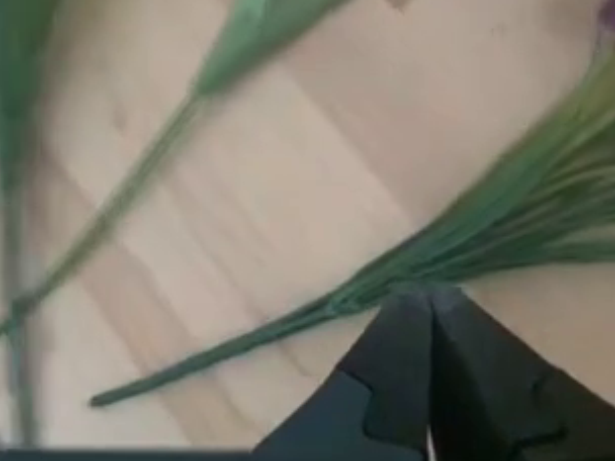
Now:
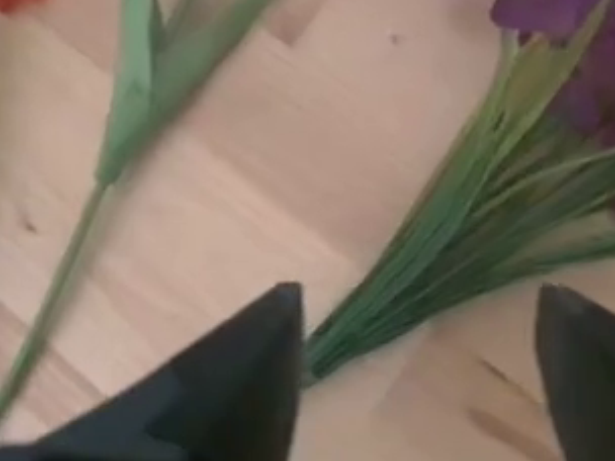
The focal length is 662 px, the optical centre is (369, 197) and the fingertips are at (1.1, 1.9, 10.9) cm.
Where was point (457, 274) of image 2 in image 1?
[504, 245]
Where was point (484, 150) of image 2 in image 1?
[558, 138]
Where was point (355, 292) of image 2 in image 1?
[404, 243]
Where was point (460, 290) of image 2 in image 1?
[504, 259]
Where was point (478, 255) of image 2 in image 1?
[527, 232]
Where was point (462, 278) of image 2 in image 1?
[508, 249]
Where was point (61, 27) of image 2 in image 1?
out of view
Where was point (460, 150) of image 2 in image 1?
[535, 134]
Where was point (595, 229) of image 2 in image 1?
out of view
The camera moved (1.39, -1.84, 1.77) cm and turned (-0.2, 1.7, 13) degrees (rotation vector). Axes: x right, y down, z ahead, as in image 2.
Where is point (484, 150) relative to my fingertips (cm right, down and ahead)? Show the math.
Same point in image 1: (558, 138)
Lens distortion: small
With the camera's turn undone = (558, 138) rotated by (0.2, -1.7, -13) degrees = (519, 98)
Parallax in y = 98 - 150 = -52 px
Pixels from centre = 98 - 197 = -99 px
Depth = (focal length * move down - pixels from centre * move ahead) / parallax = (662 * (-1.84) - (-99) * 1.77) / (-52) = (-1218.08 - (-175.23)) / (-52) = -1042.85 / (-52) = 20.1 cm
Right of the camera = (x - centre x) * depth / focal length = (484 - 369) * 20.1 / 662 = 3.5 cm
Down from the camera = (y - centre y) * depth / focal length = (150 - 197) * 20.1 / 662 = -1.4 cm
From the fingertips = (right, down, depth) - fingertips = (3.5, -1.4, 20.1) - (1.1, 1.9, 10.9) = (2.4, -3.3, 9.2) cm
Between the fingers? no
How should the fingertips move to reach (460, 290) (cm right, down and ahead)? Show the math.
Same point in image 1: (504, 259)
Lens distortion: small
With the camera's turn undone = (504, 259) rotated by (0.2, -1.7, -13) degrees = (494, 227)
Parallax in y = 227 - 290 = -63 px
Pixels from centre = 227 - 197 = 30 px
Depth = (focal length * move down - pixels from centre * move ahead) / parallax = (662 * (-1.84) - 30 * 1.77) / (-63) = (-1218.08 - 53.1) / (-63) = -1271.18 / (-63) = 20.2 cm
Right of the camera = (x - centre x) * depth / focal length = (460 - 369) * 20.2 / 662 = 2.8 cm
Down from the camera = (y - centre y) * depth / focal length = (290 - 197) * 20.2 / 662 = 2.8 cm
From the fingertips = (right, down, depth) - fingertips = (2.8, 2.8, 20.2) - (1.1, 1.9, 10.9) = (1.7, 0.9, 9.3) cm
Between the fingers? no
